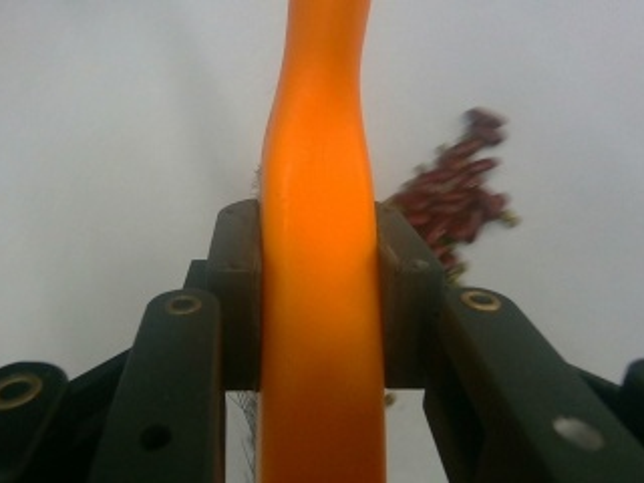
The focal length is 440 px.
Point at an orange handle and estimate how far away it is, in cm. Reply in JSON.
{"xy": [323, 349], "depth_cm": 6.9}
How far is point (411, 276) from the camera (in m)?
0.071
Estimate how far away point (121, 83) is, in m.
0.227
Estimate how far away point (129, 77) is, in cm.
22.8
